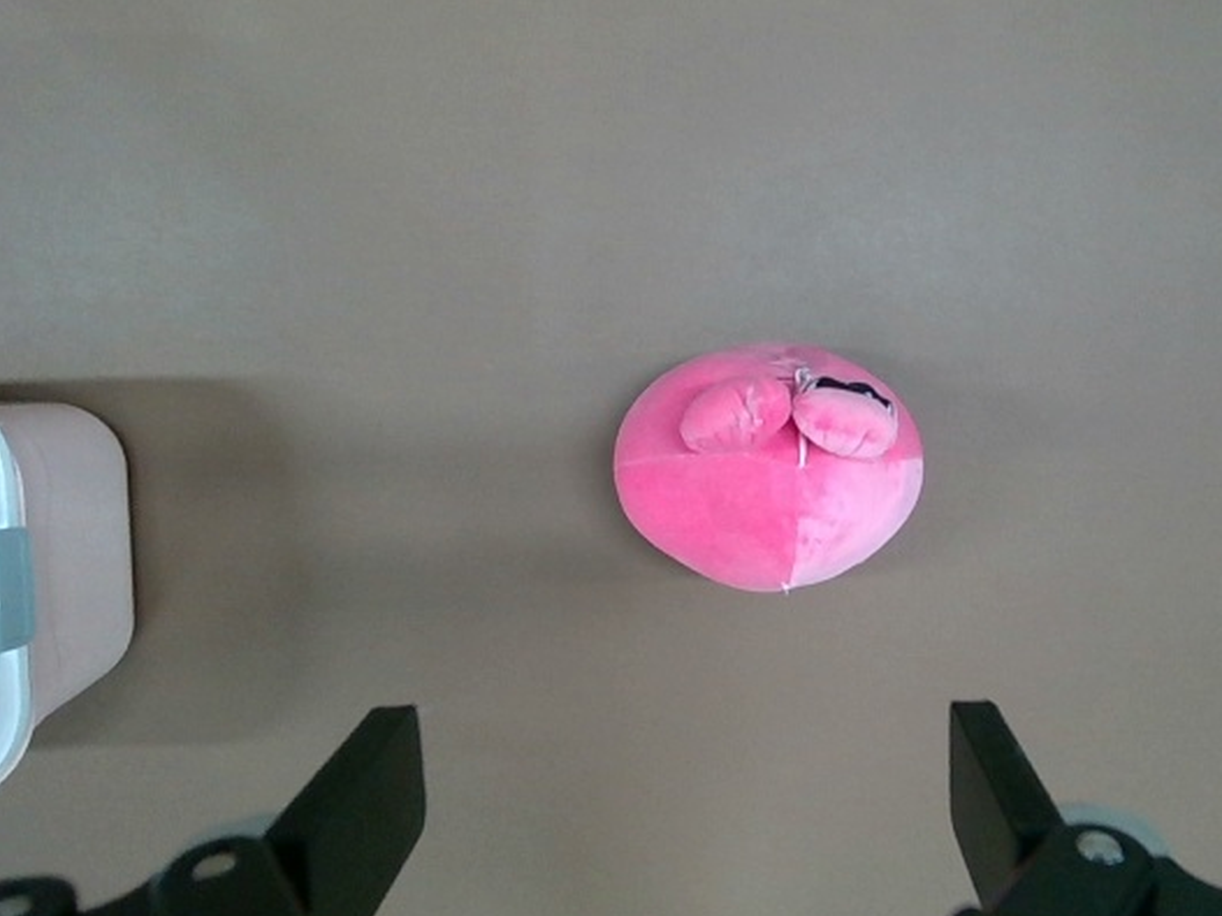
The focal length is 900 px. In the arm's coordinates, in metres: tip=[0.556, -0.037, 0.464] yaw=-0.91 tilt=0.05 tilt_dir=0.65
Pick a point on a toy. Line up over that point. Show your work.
Toy: pixel (768, 467)
Spot straight below the gripper: (719, 463)
Offset right in the image ≈ 0.026 m
Offset up in the image ≈ 0.000 m
Image right, in the arm's axes = (cos(yaw), sin(yaw)) = (cos(-0.91), sin(-0.91)) = (0.614, -0.790)
Image up, in the arm's axes = (-sin(yaw), cos(yaw)) = (0.790, 0.614)
Move = offset right × image right + offset up × image up = 0.026 × (0.614, -0.790) + 0.000 × (0.790, 0.614) = (0.016, -0.021) m
Target = tip + move = (0.556, -0.037) + (0.016, -0.021) = (0.572, -0.058) m
Length of the move = √(0.016² + (-0.021)²) = 0.026 m
Lined up to begin with (within 0.02 m)? 0.026 ≥ 0.02, so no
